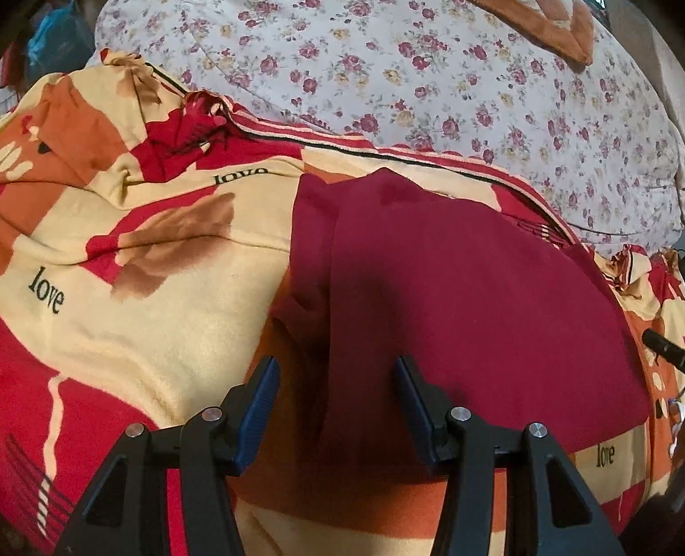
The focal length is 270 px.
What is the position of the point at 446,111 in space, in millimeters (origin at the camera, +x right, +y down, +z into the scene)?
(140, -226, 301)

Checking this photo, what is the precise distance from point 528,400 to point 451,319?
0.207 feet

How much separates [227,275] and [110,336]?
0.086 meters

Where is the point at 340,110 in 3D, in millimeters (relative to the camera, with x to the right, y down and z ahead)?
(-1, -218, 309)

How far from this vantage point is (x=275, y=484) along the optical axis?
9.3 centimetres

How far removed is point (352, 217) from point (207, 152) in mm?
224

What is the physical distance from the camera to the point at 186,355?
4.73 inches

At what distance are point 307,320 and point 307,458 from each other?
0.215 feet

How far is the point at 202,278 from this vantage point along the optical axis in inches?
6.05

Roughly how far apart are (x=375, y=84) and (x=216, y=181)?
238mm

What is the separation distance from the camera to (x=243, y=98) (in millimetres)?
296

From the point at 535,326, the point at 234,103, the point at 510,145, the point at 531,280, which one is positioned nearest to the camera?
the point at 535,326

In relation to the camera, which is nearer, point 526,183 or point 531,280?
point 531,280

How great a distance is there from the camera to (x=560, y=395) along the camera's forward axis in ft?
0.361

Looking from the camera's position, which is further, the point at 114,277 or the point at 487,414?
the point at 114,277

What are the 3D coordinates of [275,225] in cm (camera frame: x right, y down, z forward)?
(-5.0, -4.0, 20.0)

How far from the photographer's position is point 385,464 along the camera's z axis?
0.310 ft

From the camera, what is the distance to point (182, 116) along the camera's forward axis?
25.8cm

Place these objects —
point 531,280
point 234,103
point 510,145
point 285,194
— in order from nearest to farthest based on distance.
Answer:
point 531,280, point 285,194, point 234,103, point 510,145

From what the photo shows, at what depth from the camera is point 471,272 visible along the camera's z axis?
0.490 feet

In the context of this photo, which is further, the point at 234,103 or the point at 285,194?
the point at 234,103

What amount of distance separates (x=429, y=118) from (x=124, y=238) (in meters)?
0.366

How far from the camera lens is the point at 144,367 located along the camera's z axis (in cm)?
10.5
